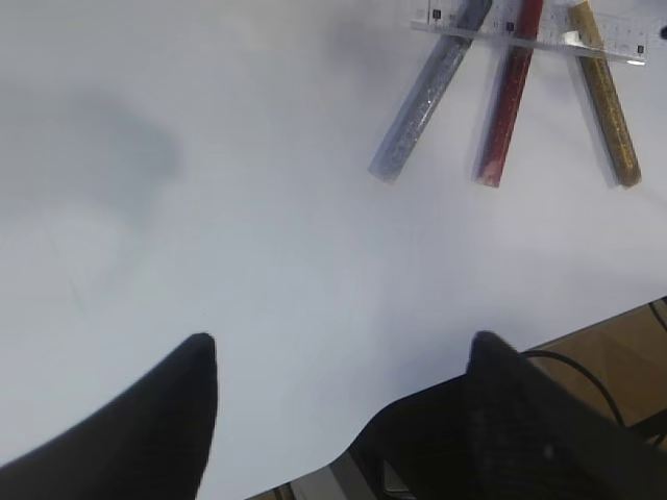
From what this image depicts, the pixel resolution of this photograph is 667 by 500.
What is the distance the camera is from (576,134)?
0.36 m

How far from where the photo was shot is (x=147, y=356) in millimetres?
302

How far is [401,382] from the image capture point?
342mm

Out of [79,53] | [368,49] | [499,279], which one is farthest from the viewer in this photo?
[499,279]

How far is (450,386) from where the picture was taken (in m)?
0.35

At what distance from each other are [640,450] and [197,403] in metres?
0.08

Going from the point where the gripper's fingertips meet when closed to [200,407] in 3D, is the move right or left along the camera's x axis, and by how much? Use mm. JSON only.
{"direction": "left", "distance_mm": 30}

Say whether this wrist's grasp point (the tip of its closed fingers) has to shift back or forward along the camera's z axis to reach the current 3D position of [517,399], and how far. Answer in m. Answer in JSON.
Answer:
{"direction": "back", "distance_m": 0.029}

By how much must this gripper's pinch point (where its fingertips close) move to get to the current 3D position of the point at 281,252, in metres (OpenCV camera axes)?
(-0.034, -0.020, 0.195)

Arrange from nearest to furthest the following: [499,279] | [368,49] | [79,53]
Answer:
[79,53] → [368,49] → [499,279]

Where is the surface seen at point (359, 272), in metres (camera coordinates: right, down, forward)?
(0.016, 0.025, 0.329)

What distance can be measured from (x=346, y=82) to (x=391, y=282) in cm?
13.0

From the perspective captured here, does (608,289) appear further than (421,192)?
Yes

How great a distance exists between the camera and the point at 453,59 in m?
0.32

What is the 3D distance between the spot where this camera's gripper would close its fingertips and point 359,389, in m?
0.23

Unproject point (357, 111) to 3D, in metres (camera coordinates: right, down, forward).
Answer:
(0.015, -0.075, 0.320)

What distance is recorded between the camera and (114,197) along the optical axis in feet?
0.95

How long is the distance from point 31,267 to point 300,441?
0.19m

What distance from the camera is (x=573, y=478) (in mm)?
72

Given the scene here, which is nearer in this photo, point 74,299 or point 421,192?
point 74,299

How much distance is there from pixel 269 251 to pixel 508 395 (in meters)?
0.23

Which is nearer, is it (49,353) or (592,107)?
(49,353)

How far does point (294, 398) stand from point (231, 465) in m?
0.05

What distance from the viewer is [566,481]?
0.07 m

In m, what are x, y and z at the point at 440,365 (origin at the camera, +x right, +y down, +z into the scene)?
(0.072, 0.089, 0.348)

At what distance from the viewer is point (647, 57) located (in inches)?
14.47
